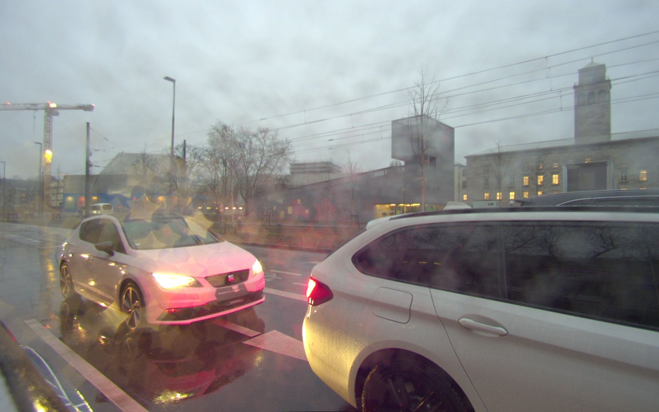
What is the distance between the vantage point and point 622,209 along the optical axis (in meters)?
1.56

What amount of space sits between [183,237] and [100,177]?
97.8 feet

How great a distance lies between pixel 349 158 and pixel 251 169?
51.0 metres

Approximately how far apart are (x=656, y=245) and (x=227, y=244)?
483 centimetres

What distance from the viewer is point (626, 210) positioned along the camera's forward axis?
5.06 ft

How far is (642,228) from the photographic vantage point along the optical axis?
1492mm

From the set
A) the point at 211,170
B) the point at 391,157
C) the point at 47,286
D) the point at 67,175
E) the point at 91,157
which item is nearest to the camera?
the point at 47,286

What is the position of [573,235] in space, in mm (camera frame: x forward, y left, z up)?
(1704, -1239, -147)

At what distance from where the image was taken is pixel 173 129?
19.6 m

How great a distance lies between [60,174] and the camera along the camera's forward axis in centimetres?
3617

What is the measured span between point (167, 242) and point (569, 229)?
5.83 meters

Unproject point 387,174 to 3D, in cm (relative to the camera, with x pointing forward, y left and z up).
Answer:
(4564, -839, 387)

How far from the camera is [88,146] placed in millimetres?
33717

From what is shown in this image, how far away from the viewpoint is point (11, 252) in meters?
12.4

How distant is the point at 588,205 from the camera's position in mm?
1670

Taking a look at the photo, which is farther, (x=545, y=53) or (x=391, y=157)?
(x=391, y=157)

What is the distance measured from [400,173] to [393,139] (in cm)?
455

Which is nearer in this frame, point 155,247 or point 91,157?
point 155,247

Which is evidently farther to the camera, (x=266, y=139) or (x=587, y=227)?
(x=266, y=139)

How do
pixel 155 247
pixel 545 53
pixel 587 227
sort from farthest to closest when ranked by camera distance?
pixel 155 247
pixel 587 227
pixel 545 53

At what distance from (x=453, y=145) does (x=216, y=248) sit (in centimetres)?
4953

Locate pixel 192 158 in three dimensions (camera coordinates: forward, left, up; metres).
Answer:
(64.42, 24.83, 8.42)

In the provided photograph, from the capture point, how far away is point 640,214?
58.4 inches
